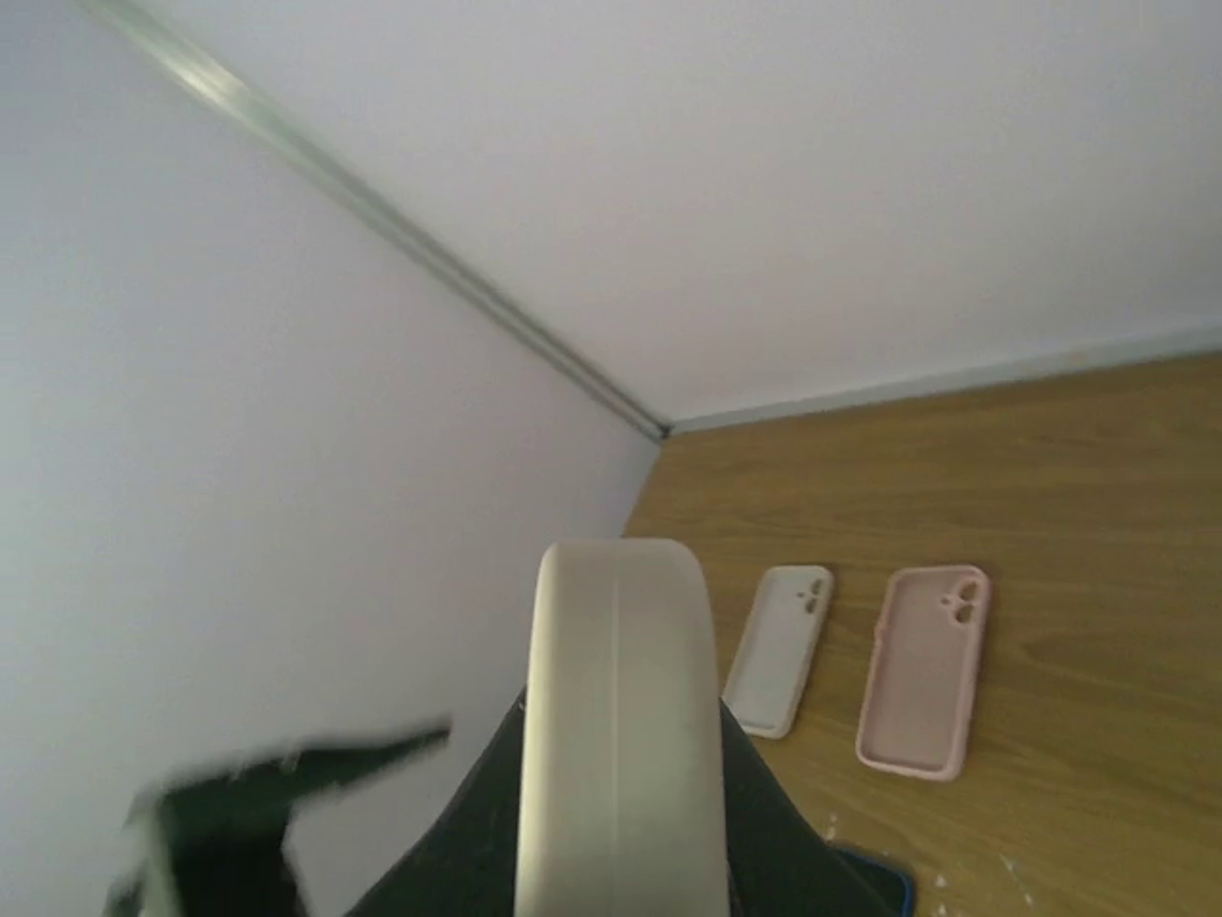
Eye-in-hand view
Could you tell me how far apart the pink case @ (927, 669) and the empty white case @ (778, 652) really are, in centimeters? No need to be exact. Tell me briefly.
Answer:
The distance separating the pink case @ (927, 669) and the empty white case @ (778, 652) is roughly 14 cm.
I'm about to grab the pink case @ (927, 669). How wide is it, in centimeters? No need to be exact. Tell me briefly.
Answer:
The pink case @ (927, 669) is approximately 8 cm in width.
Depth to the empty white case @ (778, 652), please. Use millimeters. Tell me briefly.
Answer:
From where the picture was taken, the empty white case @ (778, 652) is about 640 mm away.
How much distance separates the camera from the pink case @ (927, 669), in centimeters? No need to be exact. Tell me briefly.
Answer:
The pink case @ (927, 669) lies at roughly 53 cm from the camera.
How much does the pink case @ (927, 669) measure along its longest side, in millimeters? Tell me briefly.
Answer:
In the real world, the longest dimension of the pink case @ (927, 669) is about 153 mm.
